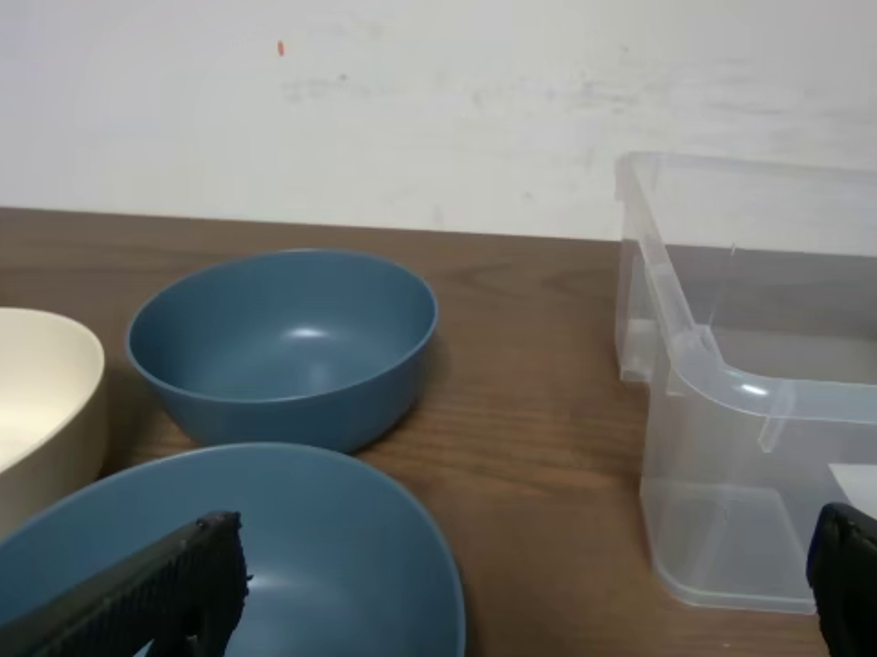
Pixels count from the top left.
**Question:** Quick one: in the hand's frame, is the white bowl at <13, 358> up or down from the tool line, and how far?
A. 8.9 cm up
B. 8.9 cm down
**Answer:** B.

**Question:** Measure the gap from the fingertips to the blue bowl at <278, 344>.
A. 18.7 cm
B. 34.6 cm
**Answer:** B.

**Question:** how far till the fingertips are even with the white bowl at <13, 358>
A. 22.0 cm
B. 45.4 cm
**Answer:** A.

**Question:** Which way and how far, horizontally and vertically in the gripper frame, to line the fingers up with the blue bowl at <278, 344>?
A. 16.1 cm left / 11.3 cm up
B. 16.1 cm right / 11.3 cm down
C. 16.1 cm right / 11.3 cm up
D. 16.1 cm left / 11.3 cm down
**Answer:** D.

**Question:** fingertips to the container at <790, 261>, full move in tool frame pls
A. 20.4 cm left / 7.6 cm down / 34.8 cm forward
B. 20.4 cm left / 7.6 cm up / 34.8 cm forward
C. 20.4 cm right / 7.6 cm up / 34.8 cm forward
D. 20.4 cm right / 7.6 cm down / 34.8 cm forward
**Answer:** D.

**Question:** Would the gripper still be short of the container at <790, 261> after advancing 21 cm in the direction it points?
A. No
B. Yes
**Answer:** B.

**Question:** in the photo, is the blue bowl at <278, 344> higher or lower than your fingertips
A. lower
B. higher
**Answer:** B.

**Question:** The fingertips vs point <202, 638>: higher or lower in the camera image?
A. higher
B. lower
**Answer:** A.

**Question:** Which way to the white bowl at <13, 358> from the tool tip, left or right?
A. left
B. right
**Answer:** A.

